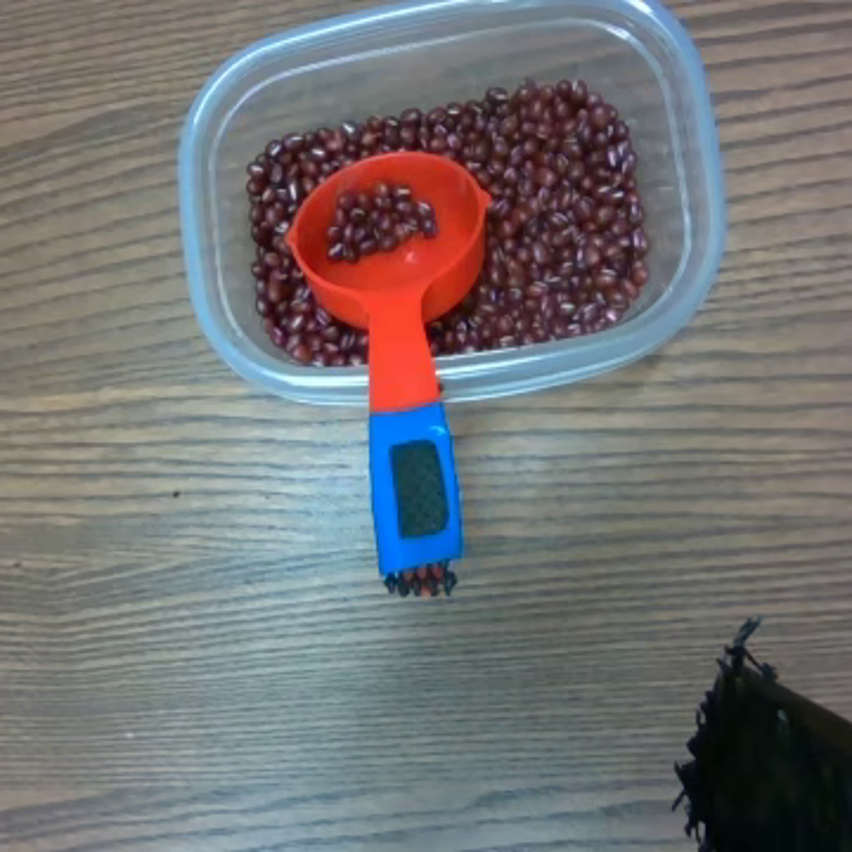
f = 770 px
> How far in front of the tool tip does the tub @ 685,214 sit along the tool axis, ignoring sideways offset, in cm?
about 16 centimetres
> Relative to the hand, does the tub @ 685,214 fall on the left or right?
right
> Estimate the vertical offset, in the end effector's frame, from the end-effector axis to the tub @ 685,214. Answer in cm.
up: 3 centimetres
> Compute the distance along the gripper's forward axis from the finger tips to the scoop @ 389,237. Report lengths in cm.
about 21 centimetres
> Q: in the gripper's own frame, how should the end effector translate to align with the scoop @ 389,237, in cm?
right: 2 centimetres and up: 2 centimetres
